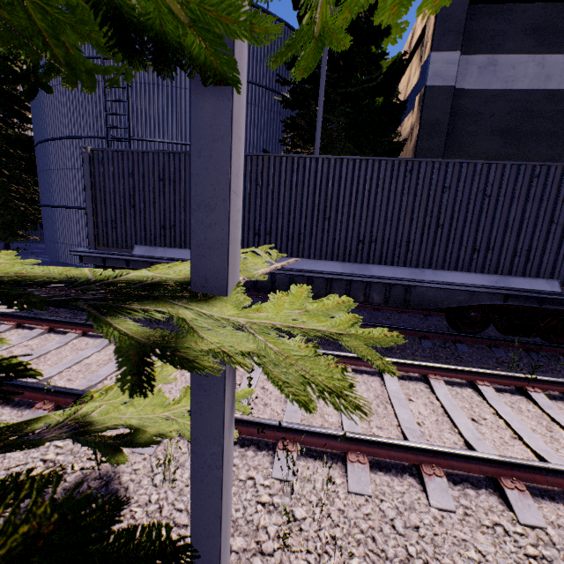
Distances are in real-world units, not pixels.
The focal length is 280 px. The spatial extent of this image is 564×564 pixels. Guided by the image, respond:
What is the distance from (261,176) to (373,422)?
5559 millimetres

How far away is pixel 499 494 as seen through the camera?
9.37 feet

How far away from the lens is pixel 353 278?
664cm

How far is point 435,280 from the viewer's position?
6.38 m

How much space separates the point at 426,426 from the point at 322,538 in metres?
2.17

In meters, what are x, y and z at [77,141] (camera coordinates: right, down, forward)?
(-9.30, -6.38, 12.80)

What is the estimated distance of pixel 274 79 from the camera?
45.0 feet

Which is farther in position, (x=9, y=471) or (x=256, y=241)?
(x=256, y=241)

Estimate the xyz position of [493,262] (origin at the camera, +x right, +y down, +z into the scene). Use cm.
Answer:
(476, -44, 633)

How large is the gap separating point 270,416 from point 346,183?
5.14 metres

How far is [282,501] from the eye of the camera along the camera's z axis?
2662mm

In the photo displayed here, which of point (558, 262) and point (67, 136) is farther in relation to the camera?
point (67, 136)

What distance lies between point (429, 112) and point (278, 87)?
7684 mm

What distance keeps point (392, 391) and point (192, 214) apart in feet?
14.4

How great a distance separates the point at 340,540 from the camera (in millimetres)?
2398

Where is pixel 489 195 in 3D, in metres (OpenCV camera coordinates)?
(4.46, -1.87, 6.07)

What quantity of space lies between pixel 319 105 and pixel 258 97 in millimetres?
5203

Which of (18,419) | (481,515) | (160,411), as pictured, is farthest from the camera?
(18,419)

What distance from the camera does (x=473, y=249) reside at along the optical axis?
6.32 m

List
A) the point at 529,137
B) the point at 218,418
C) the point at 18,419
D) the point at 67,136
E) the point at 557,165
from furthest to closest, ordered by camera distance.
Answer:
the point at 67,136 → the point at 529,137 → the point at 557,165 → the point at 18,419 → the point at 218,418

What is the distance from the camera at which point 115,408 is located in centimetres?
206

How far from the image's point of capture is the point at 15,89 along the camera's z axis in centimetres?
1661

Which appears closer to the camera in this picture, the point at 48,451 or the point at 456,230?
the point at 48,451
